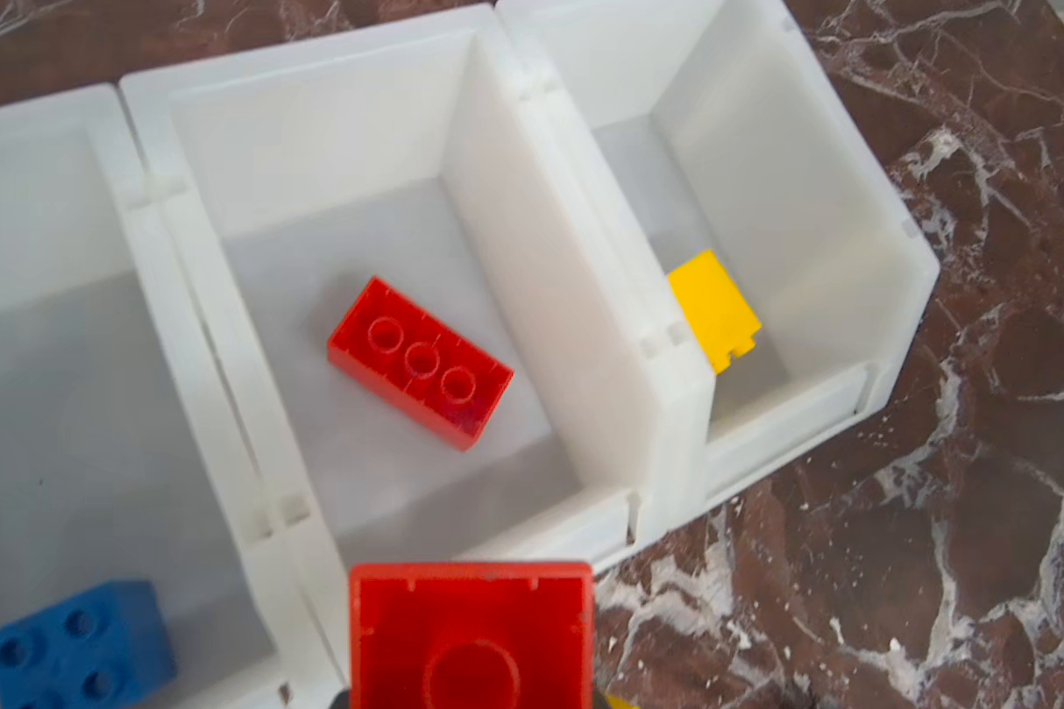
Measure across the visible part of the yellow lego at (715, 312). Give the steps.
Actual span ≈ 4.2 cm
Opposite edges: (686, 263), (741, 354)
Span in pixels = √((741 − 686)² + (354 − 263)²) = 106 px
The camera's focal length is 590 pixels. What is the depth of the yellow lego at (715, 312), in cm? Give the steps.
Distance = focal length × actual span / span in pixels = 590 × 4.2 / 106 = 23.4 cm
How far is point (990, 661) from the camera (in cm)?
26.8
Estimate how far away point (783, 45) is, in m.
0.23
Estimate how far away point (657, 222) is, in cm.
29.0
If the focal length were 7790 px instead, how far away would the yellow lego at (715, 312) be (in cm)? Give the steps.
Distance = focal length × actual span / span in pixels = 7790 × 4.2 / 106 = 308.7 cm
